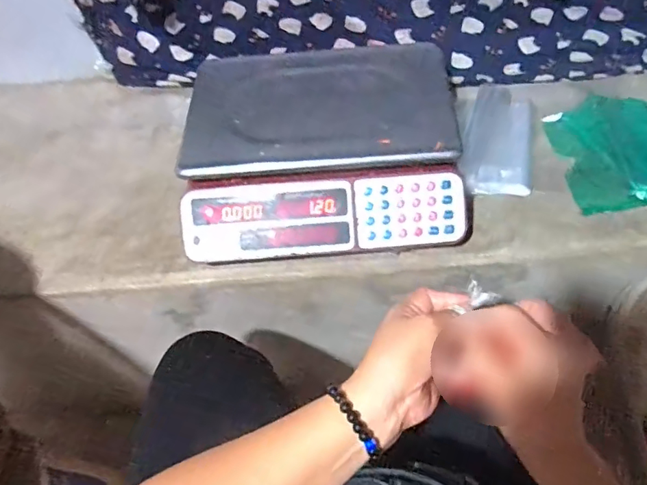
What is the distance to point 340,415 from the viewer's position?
1.035 ft

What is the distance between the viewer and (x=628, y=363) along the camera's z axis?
0.835m

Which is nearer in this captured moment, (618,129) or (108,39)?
(618,129)

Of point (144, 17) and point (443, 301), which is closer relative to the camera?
point (443, 301)

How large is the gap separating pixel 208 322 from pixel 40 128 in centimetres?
44.3

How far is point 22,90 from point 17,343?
445 millimetres

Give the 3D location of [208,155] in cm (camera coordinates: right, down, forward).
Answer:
(-14.8, -11.3, 65.6)

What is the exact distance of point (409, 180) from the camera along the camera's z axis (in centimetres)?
59.1

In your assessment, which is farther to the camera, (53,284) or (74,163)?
(74,163)

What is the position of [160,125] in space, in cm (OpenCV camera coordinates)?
(-26.3, -19.2, 83.2)

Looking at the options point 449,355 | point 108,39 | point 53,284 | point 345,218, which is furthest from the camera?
point 108,39

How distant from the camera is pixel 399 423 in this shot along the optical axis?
329mm

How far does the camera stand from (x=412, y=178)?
1.938ft

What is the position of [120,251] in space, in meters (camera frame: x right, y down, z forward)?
(-0.269, 0.012, 0.689)

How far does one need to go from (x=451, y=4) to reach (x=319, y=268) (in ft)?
1.553

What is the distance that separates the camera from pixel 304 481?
1.009ft

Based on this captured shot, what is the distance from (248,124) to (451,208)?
0.308m

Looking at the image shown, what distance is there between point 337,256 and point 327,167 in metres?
0.112

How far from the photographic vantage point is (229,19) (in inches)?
30.76

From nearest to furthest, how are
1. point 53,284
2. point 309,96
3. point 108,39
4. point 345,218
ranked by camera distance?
point 345,218, point 53,284, point 309,96, point 108,39

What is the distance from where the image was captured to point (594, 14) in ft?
2.505

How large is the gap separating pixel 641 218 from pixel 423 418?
0.456m

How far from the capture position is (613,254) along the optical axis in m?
0.600
